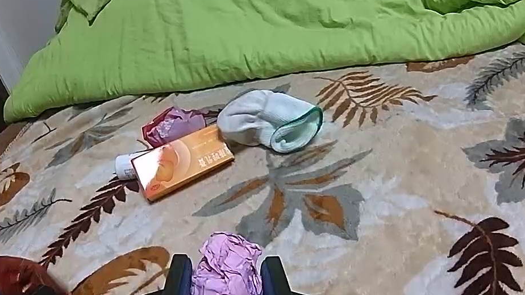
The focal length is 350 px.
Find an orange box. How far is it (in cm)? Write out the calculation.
Location: (186, 160)
Edges: (139, 183), (222, 139)
Span in pixels = sqrt((222 - 139)^2 + (183 - 139)^2) = 94 px
True span ≈ 9.8 cm
Distance from the camera = focal length * true span / span in pixels = 350 * 9.8 / 94 = 36.5 cm
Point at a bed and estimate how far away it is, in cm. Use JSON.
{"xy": [484, 180], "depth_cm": 23.7}
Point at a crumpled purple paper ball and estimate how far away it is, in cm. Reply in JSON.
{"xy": [227, 288], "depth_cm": 11.6}
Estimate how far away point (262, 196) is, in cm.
31.6
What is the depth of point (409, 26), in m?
0.444
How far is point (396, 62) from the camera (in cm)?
45.0
